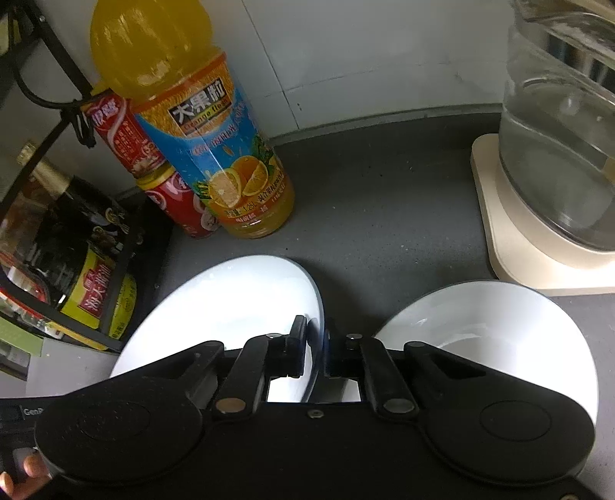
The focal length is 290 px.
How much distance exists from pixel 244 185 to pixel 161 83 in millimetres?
103

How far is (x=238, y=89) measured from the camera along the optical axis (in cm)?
17.4

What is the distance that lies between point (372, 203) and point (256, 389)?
0.22 meters

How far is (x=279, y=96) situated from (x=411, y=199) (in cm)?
15.2

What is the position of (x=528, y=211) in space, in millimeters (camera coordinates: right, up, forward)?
(143, 29, 152)

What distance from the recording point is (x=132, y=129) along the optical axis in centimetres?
18.7

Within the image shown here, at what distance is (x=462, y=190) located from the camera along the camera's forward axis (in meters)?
0.23

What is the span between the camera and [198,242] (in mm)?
297

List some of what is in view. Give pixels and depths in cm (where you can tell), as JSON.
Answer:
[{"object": "white bowl", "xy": [499, 319], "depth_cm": 15.3}, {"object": "glass kettle", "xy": [560, 154]}, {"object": "red can", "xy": [181, 204], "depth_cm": 25.2}, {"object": "orange juice bottle", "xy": [215, 146], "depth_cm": 17.9}]

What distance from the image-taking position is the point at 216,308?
0.20 m

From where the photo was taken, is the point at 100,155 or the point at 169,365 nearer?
the point at 169,365

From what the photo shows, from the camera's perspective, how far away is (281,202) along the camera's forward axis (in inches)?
9.83

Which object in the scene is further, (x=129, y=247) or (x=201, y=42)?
(x=129, y=247)

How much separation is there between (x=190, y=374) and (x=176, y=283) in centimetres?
23.8

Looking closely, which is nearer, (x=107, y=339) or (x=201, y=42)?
(x=201, y=42)

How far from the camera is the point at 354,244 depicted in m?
0.24

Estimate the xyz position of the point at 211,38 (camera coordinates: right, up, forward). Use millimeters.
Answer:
(-69, 143, 139)

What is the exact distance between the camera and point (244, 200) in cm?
22.4
